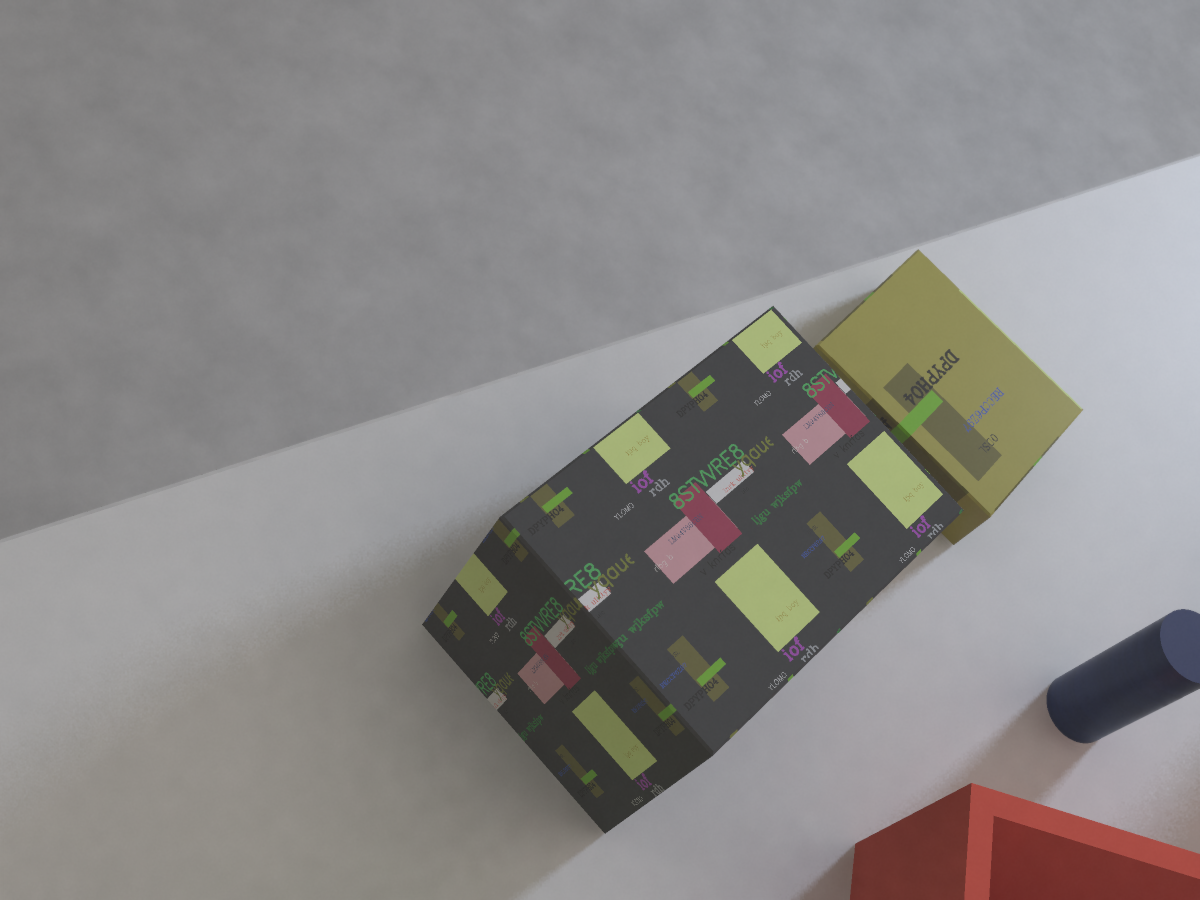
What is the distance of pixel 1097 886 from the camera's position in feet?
1.787

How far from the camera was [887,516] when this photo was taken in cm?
52.7

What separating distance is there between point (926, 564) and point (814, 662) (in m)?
0.067

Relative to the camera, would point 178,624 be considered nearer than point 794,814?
Yes

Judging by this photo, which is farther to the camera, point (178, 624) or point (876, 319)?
point (876, 319)

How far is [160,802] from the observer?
50.0 cm

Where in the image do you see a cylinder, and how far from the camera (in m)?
[1128,679], 0.584 m

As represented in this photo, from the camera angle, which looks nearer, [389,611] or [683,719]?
[683,719]

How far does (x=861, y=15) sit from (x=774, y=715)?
143.7 centimetres

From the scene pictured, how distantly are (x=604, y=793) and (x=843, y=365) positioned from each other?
0.628 ft

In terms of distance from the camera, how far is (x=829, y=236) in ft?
5.645

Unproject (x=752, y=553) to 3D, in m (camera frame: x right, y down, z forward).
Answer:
(0.045, 0.031, 0.504)

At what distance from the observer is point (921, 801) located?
1.933 feet

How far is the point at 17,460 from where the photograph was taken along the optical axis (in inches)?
52.12

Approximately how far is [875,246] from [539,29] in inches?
15.93

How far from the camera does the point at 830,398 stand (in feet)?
1.770

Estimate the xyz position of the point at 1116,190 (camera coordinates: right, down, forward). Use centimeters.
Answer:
(23.1, -11.6, 76.3)

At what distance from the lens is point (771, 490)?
51.6 centimetres
